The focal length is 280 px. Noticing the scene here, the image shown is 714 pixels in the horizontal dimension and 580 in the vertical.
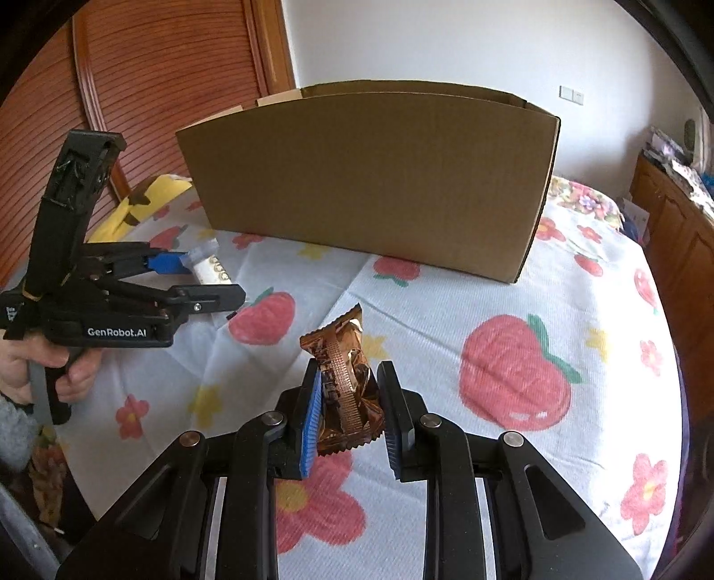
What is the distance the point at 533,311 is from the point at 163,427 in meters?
0.245

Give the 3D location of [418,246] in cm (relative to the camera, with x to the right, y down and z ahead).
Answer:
(4.8, -3.4, 18.6)

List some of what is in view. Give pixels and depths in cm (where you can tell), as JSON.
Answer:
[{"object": "large open cardboard box", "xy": [371, 183], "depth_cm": 16.3}, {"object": "bed cover", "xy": [513, 312], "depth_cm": 15.7}, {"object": "wooden cabinet", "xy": [678, 232]}, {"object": "brown foil snack packet", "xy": [346, 384], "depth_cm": 10.4}, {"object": "yellow cushion", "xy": [134, 210], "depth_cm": 50.0}, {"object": "wooden sliding door", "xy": [156, 67]}]

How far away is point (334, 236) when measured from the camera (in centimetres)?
21.1

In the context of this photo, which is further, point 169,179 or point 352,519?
point 169,179

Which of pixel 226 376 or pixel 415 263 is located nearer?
pixel 226 376

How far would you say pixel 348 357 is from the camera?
11.0 centimetres

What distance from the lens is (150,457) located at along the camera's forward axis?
0.108m

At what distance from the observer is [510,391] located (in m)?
0.122

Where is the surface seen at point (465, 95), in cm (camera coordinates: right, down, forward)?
(14.1, -24.5, 24.9)

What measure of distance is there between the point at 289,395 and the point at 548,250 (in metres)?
0.235

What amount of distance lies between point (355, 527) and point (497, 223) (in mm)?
178

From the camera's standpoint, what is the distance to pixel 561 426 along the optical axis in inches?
3.95

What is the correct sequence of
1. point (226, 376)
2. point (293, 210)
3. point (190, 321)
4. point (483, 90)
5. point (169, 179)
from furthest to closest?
point (169, 179)
point (483, 90)
point (293, 210)
point (190, 321)
point (226, 376)

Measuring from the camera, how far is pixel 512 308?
0.521 feet

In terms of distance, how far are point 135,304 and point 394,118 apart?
0.547 ft

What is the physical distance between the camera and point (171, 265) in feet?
0.617

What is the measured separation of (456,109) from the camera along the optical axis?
107mm
